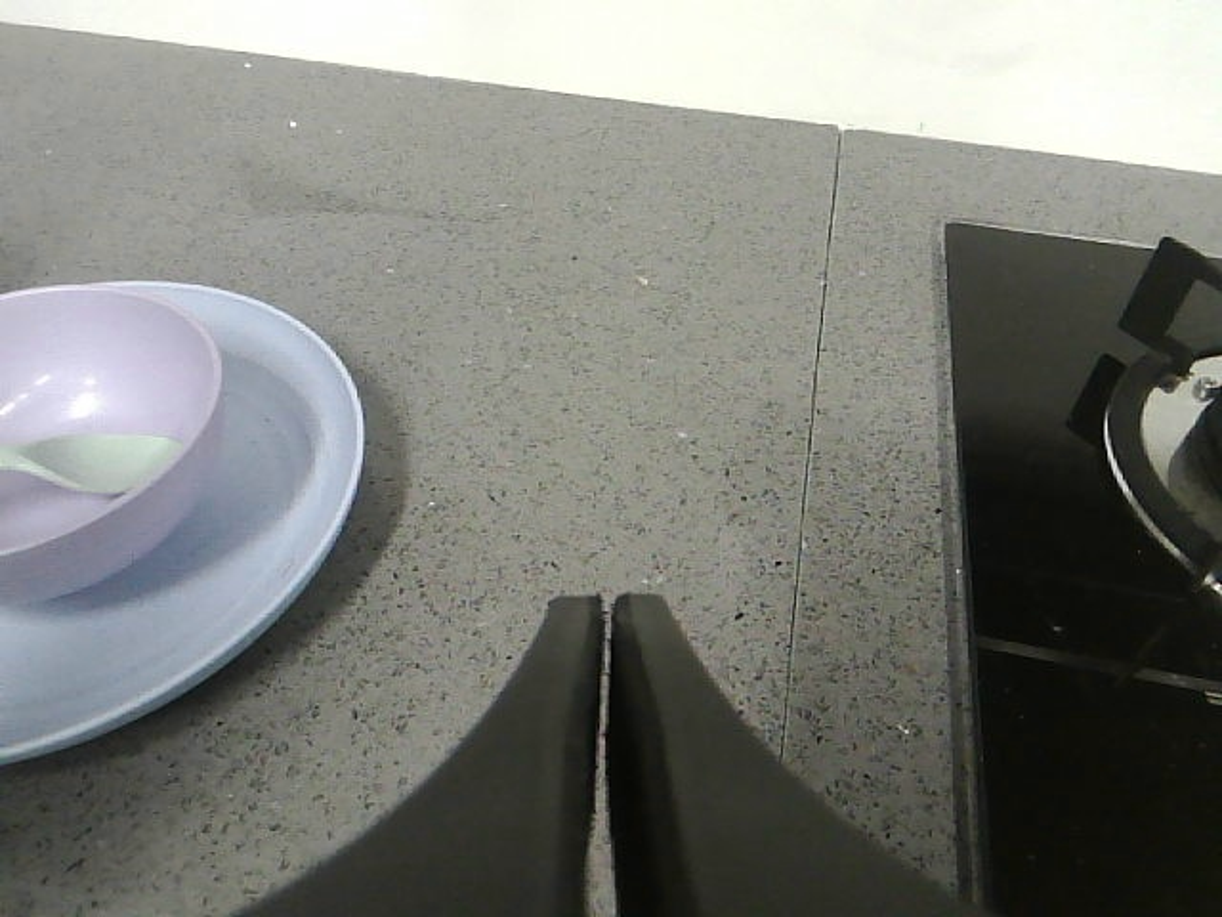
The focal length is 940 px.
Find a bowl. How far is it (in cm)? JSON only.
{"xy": [96, 358], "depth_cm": 38.5}
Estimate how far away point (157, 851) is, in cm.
27.2
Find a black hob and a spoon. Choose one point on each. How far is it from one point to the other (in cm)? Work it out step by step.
Black hob: at (1096, 640), depth ≈ 33.1 cm
Spoon: at (90, 463), depth ≈ 35.9 cm
Gap in the image plane ≈ 37.1 cm
Depth gap = 35.9 - 33.1 = 2.8 cm
Total distance = √(gap in the image plane² + depth gap²) = √(37.1² + 2.8²) = 37.2 cm
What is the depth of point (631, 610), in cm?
11.4
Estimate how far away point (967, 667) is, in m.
0.323
